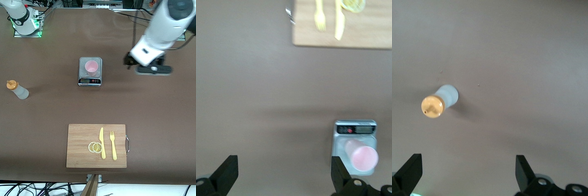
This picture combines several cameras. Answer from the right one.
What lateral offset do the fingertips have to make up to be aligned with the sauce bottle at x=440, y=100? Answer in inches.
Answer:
Left: 3.3 inches
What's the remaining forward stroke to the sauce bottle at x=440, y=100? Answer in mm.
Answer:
224 millimeters
